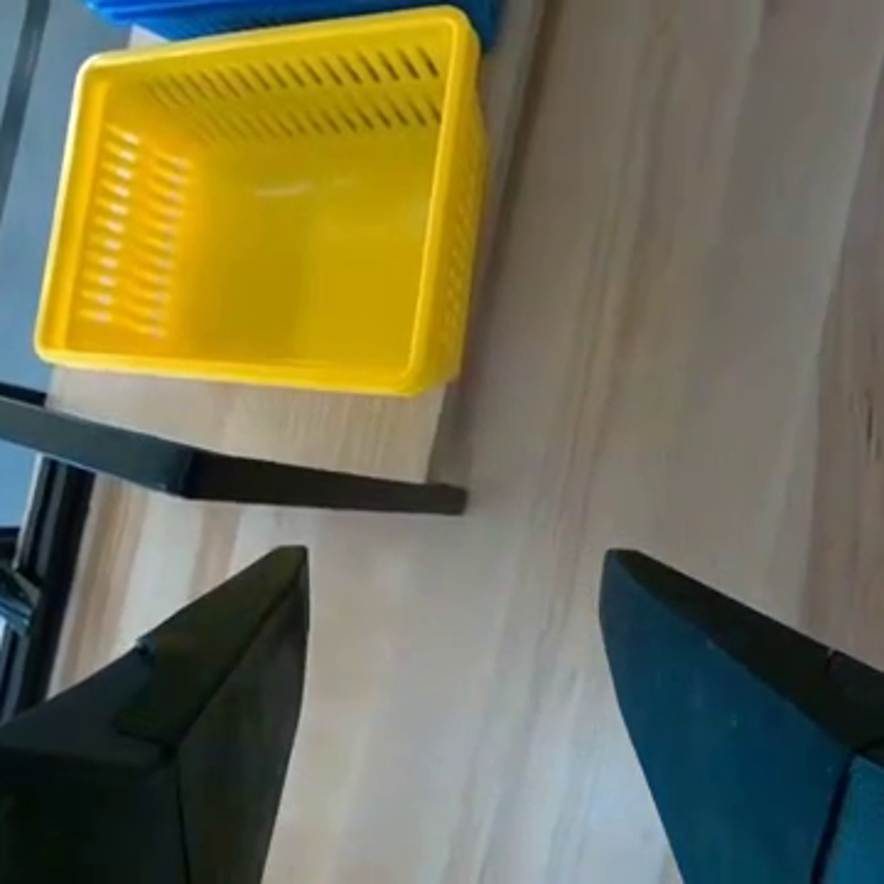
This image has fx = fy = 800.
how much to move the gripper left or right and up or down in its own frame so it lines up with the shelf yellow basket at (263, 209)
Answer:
6.9 cm to the left, then 3.6 cm up
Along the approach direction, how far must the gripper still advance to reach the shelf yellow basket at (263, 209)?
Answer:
25.7 cm
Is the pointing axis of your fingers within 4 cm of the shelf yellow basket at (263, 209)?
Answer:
no
